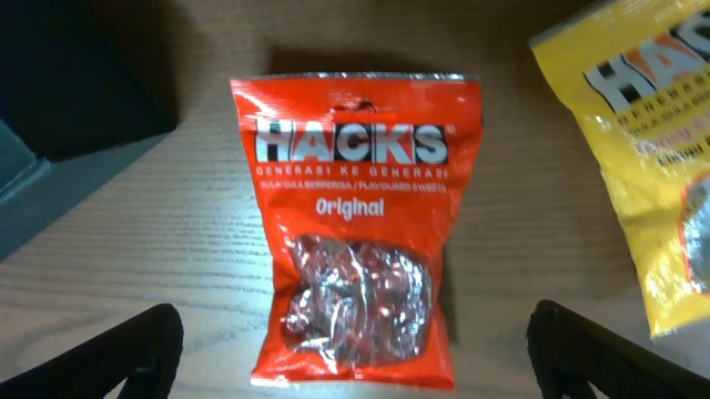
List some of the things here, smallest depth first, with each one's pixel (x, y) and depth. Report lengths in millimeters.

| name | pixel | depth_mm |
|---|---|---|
| yellow candy packet | [634, 75] | 146 |
| red candy packet | [361, 181] | 160 |

